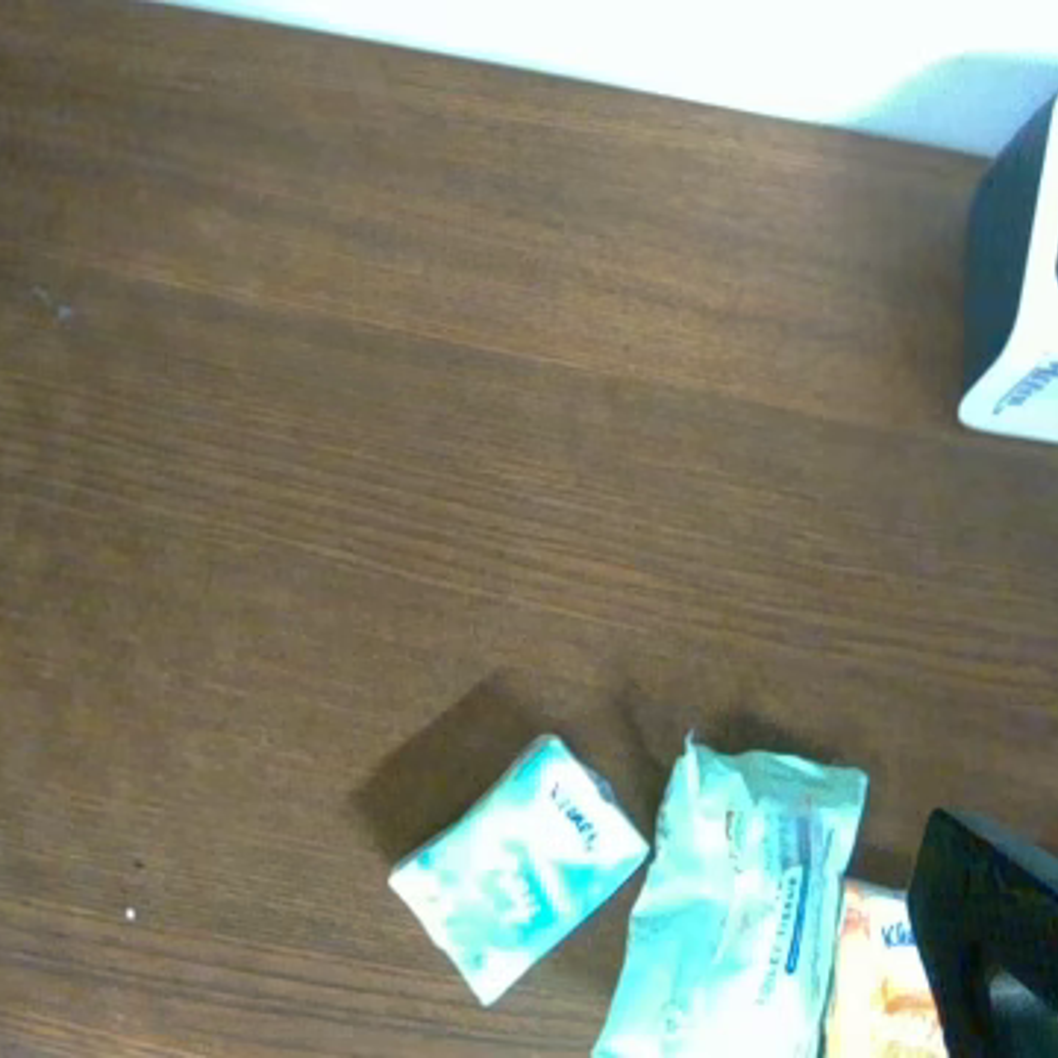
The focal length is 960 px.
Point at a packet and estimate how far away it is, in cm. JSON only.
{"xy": [521, 868], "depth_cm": 31.6}
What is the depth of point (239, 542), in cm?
37.8
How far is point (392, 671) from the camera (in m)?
0.365
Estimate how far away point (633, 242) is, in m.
0.424
